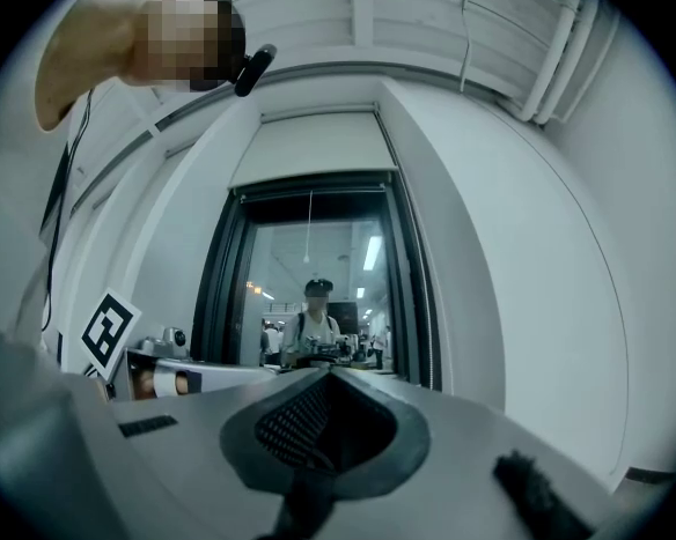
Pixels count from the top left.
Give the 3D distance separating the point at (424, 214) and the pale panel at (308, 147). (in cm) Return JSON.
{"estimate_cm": 62.8}
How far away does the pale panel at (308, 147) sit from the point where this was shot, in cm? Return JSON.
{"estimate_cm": 74.6}
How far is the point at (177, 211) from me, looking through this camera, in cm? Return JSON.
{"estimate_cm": 40.1}
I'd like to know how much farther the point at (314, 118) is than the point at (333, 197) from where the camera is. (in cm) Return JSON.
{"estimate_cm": 17.6}
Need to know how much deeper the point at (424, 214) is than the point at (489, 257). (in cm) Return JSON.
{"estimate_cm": 26.0}
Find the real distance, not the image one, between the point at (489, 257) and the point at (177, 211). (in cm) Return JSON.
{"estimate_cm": 78.7}
